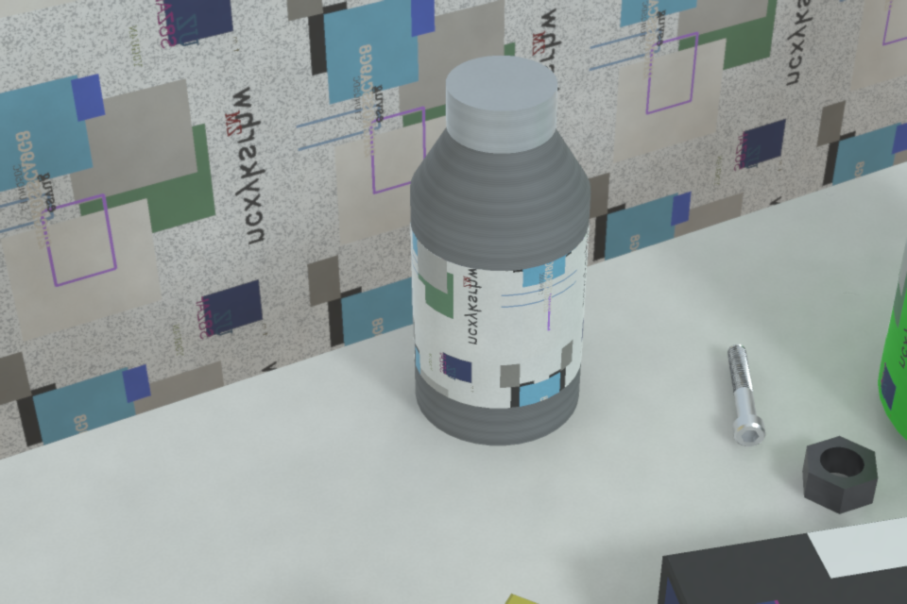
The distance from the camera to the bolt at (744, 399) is 47.0 cm.
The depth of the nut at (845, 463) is 45.2 cm.
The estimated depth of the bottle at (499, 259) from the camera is 42.4 cm.
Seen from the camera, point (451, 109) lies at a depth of 41.7 cm.
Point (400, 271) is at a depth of 90.9 cm.
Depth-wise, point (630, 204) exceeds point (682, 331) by 46.2 cm.
